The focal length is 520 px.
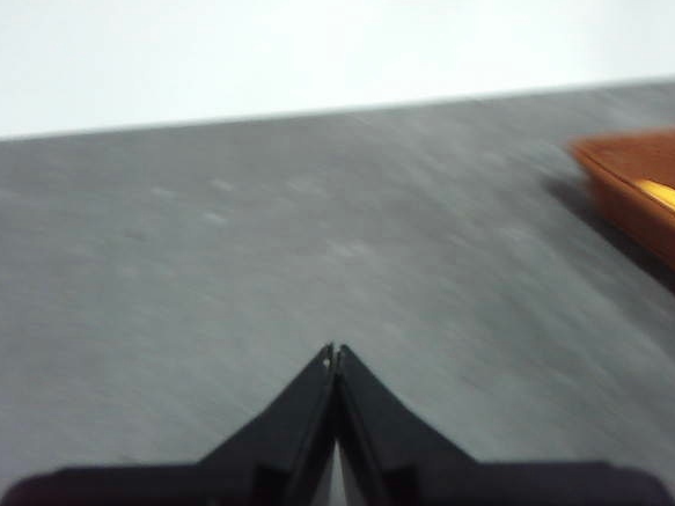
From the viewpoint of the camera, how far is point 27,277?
1.443 ft

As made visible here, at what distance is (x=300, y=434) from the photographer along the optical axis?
87 mm

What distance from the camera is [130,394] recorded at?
1.117 feet

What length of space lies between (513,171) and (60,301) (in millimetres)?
493

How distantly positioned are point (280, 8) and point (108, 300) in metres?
0.45

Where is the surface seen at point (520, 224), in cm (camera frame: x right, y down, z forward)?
(18.3, -2.9, 52.7)

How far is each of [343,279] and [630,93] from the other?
0.69m

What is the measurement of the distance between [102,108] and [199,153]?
0.496 ft

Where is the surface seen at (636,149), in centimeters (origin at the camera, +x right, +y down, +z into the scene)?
(31.4, -10.8, 55.8)

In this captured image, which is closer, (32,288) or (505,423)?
(505,423)

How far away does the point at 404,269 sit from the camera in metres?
0.46

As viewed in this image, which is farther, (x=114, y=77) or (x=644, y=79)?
(x=644, y=79)

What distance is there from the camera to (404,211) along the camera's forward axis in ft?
1.79

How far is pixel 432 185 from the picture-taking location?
59.3 centimetres

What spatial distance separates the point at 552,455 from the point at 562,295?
0.16 m

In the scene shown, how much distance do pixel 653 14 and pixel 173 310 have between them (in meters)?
0.89

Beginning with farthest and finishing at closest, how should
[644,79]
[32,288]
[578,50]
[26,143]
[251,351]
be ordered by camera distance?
[644,79]
[578,50]
[26,143]
[32,288]
[251,351]

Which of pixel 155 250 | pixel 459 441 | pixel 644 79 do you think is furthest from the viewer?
pixel 644 79

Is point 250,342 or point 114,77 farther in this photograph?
point 114,77

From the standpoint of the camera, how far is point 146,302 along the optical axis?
41.6cm

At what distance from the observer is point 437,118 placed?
30.04 inches

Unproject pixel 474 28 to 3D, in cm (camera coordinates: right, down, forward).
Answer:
(19.9, -32.7, 77.2)

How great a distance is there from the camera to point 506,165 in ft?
2.10
